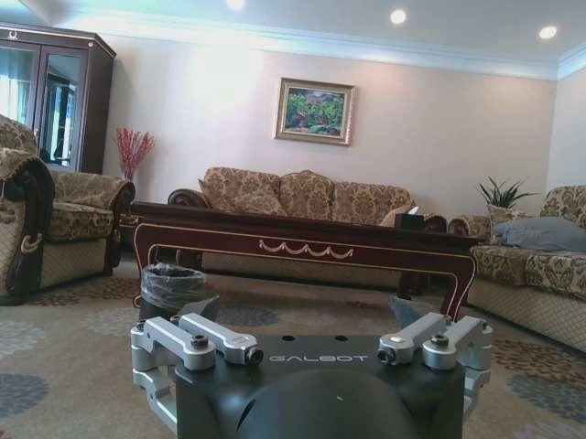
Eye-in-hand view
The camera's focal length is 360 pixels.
Is pixel (395, 178) less than 200 cm from the camera? Yes or no?
no
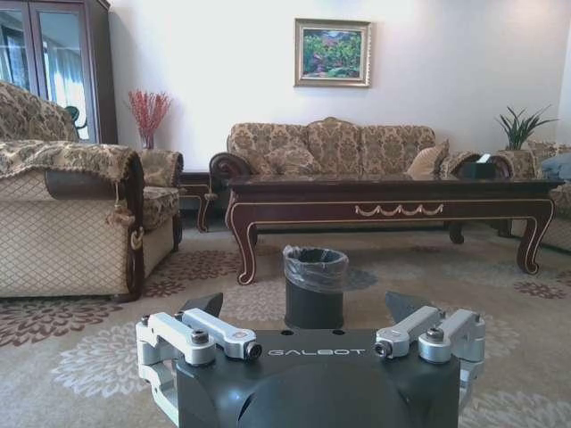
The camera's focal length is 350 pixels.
Is pixel (400, 105) less than 800 cm from the camera? Yes or no?
yes
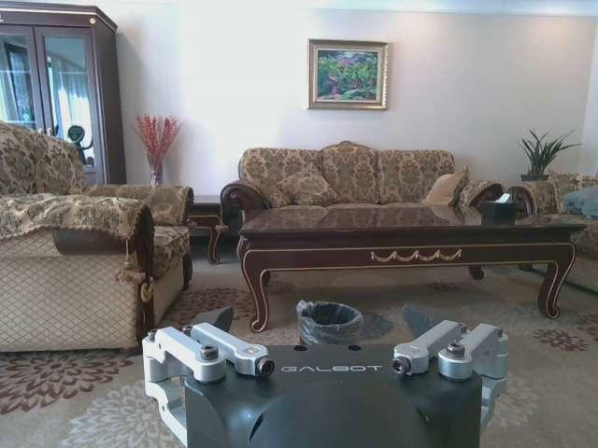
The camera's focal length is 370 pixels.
Is pixel (149, 306) less than 300 cm from the camera? Yes or no?
yes
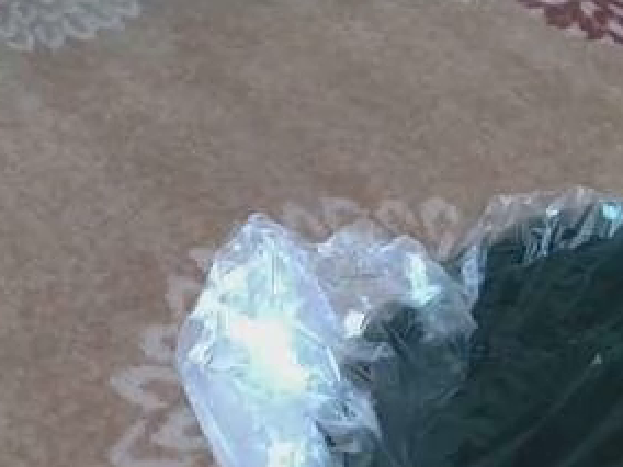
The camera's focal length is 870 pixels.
Is pixel (376, 3) less than 170 cm from the camera? Yes or no?
yes
